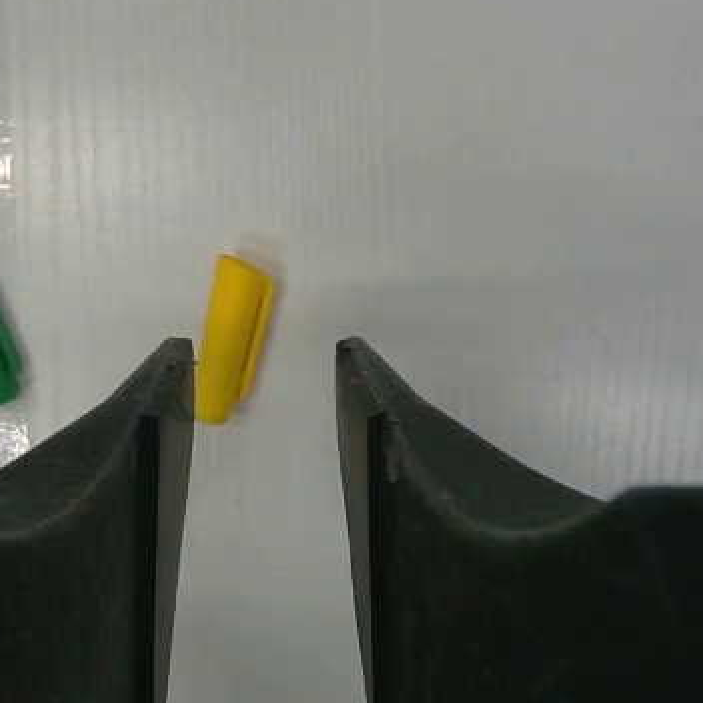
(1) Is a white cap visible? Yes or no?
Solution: no
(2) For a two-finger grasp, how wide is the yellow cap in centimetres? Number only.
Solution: 1.5
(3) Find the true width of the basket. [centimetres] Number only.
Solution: no basket in view
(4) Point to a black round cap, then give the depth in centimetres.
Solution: not in view
